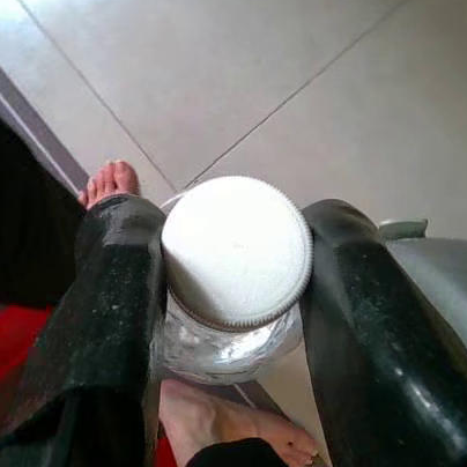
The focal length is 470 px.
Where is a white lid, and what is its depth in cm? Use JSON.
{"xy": [236, 239], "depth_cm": 8.2}
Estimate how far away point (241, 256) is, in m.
0.08
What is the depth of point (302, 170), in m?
0.65
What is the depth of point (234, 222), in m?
0.08
